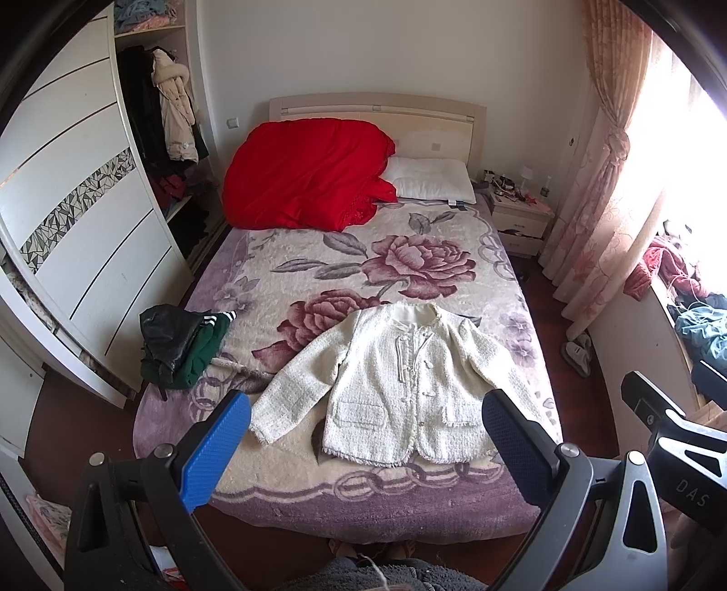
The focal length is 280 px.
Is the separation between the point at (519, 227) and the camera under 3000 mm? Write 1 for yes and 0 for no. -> 1
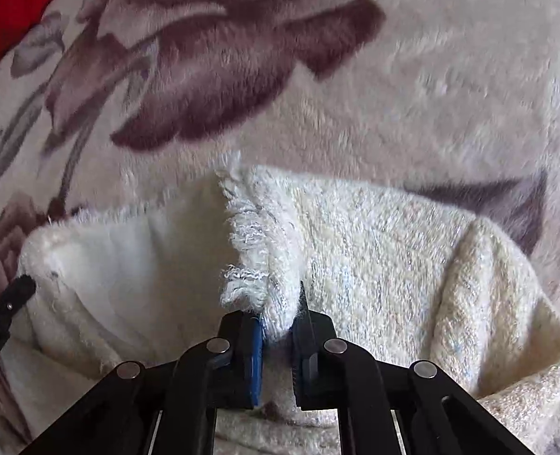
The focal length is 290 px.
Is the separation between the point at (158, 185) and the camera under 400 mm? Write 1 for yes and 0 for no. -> 1
